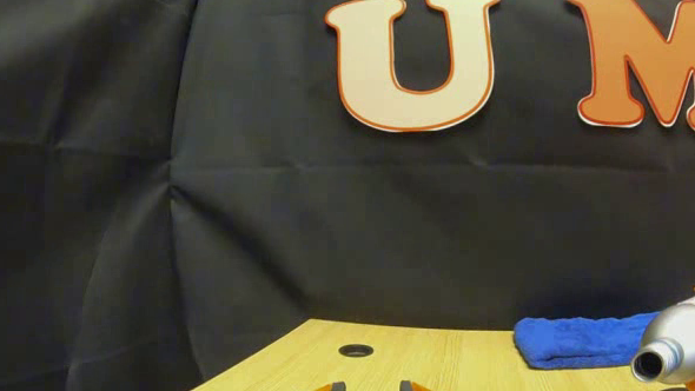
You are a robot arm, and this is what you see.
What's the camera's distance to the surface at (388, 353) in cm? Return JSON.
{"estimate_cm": 55.5}
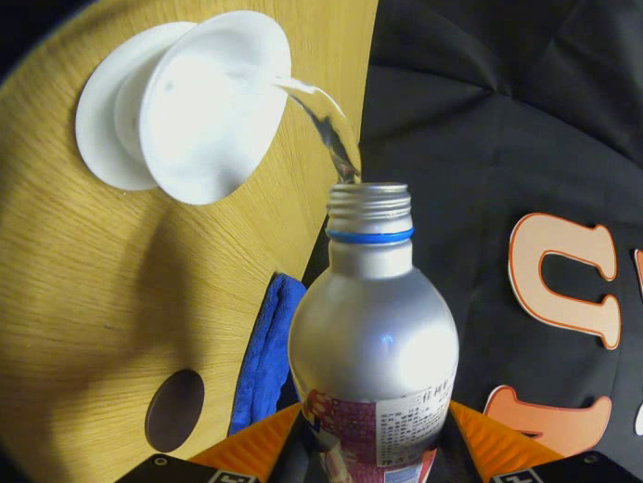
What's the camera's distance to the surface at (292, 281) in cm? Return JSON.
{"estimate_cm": 37.9}
